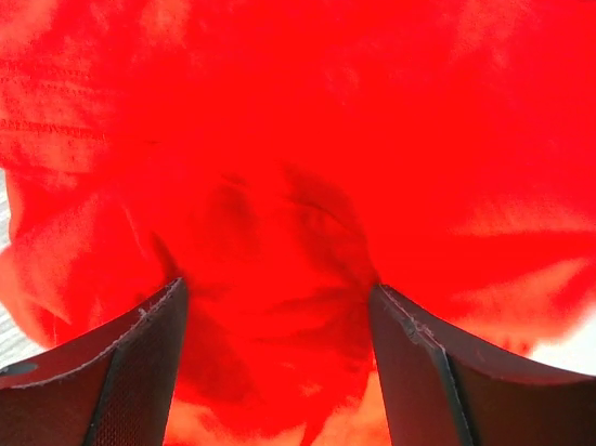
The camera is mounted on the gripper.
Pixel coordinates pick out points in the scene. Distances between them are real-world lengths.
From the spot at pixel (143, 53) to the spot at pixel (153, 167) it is 4 centimetres.
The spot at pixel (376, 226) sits 15 centimetres from the camera.
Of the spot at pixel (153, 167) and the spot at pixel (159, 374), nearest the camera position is the spot at pixel (159, 374).
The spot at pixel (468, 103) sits 14 centimetres from the camera.
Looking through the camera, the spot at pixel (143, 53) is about 15 centimetres away.
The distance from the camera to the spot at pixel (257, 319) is 16 centimetres.
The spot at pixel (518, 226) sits 14 centimetres from the camera.
